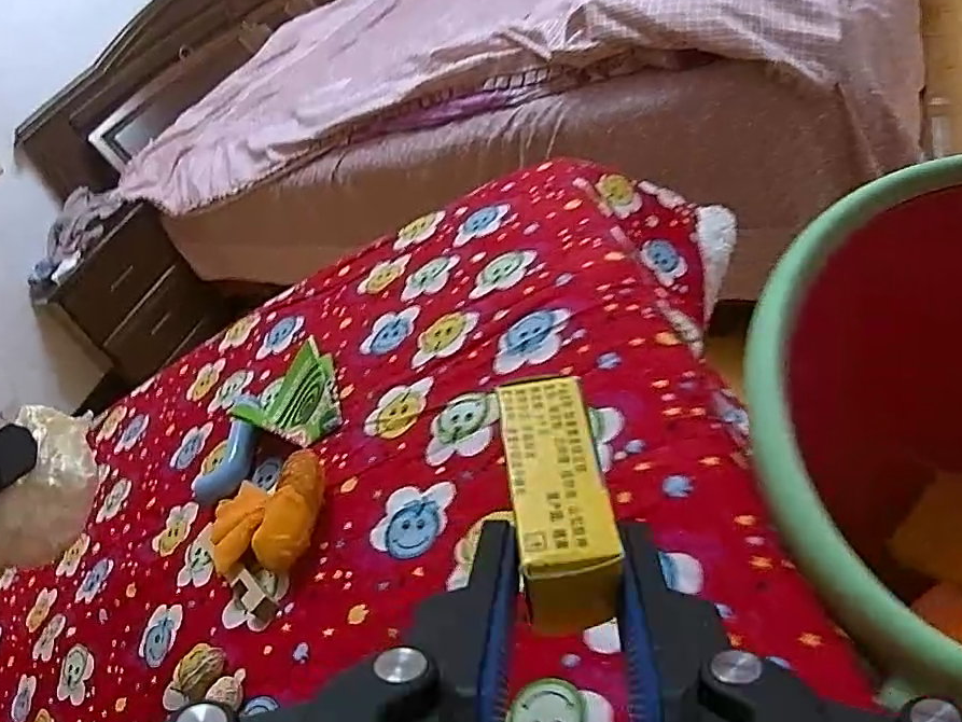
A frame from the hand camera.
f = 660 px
To put the blue curved tube at the image centre by turning the camera, should the camera turn right or left?
left
Suppose you stand behind the camera facing the same way. Which shoulder, left or right, is the blue curved tube closer to?
left
